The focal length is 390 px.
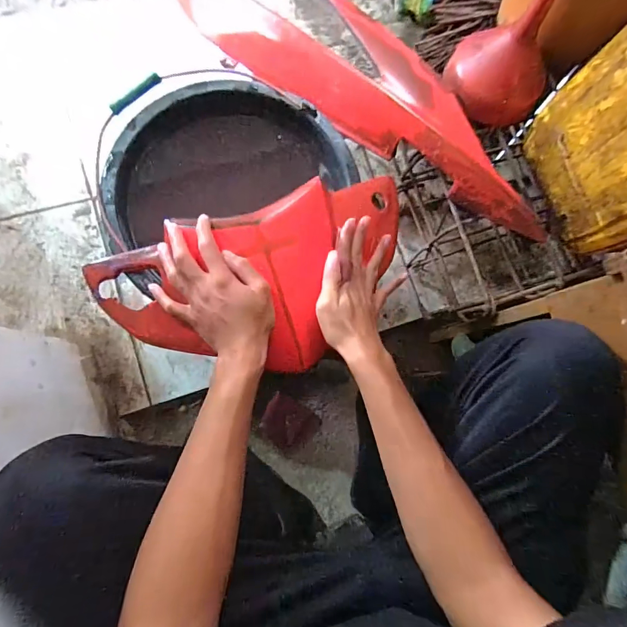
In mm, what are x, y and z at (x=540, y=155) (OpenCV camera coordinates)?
(321, -222, 559)

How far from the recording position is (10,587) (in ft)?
0.985

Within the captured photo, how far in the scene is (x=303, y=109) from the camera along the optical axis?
0.521 m

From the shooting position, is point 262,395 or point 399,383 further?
point 262,395

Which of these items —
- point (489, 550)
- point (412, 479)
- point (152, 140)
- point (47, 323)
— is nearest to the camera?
point (489, 550)

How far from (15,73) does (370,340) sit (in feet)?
2.824

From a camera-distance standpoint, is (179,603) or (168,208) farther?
(168,208)

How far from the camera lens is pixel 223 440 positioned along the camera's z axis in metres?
0.365

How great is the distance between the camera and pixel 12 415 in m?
0.393

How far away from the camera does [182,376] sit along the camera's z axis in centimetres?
69.5

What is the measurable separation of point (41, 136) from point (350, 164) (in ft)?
1.982

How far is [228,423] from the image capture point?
37.2 centimetres

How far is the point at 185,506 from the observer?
334mm

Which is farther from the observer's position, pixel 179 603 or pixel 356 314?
pixel 356 314

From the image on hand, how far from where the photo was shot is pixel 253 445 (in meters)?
0.713

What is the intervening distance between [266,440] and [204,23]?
0.764m

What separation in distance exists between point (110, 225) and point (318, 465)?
54.0 cm

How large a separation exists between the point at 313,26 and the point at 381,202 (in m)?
0.556

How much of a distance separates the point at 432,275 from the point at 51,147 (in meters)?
0.764

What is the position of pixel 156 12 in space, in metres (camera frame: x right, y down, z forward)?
(-0.346, -0.659, 0.871)

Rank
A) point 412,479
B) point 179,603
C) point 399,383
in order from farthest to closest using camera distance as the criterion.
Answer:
point 399,383, point 412,479, point 179,603

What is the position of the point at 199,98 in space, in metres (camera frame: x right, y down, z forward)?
(-0.143, -0.268, 0.494)

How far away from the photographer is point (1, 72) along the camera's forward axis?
2.435ft
